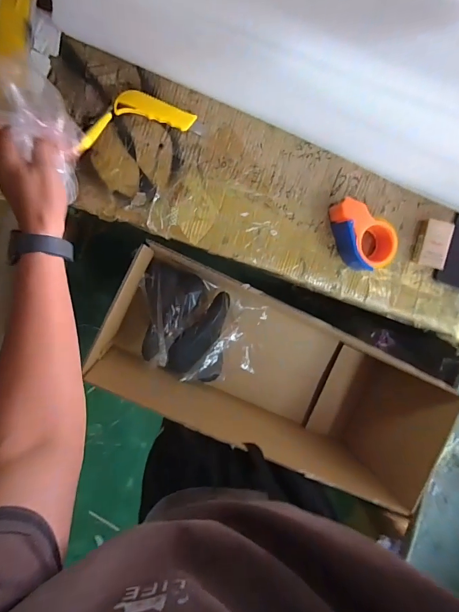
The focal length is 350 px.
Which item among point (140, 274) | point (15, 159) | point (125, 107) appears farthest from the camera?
point (140, 274)

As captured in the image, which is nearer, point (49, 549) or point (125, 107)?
point (49, 549)

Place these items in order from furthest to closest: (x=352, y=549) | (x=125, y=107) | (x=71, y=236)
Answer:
(x=71, y=236) > (x=125, y=107) > (x=352, y=549)

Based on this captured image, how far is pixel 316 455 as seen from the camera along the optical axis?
1039 mm

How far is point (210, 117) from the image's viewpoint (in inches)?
23.95

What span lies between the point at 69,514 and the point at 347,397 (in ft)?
3.03

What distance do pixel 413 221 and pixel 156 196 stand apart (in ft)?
1.62

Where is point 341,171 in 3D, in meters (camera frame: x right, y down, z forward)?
(0.209, -0.252, 0.652)

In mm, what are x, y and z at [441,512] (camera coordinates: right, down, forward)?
(509, 494, 858)

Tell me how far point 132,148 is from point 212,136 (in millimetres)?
141

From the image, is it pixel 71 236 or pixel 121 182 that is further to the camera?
pixel 71 236

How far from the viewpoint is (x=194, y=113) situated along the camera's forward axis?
592 mm

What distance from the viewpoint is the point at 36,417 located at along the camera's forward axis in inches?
14.74

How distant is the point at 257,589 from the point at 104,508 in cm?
129.5

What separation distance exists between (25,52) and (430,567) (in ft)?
4.34

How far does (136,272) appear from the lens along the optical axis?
946 millimetres

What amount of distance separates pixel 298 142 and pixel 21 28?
46.4cm

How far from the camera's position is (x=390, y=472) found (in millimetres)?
1003

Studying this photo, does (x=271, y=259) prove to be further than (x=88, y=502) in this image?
No

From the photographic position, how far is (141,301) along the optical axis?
920 mm

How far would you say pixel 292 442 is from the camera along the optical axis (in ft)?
3.36

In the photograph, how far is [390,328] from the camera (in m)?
1.13

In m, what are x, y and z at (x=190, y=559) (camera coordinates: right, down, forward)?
(-0.030, 0.192, 0.272)
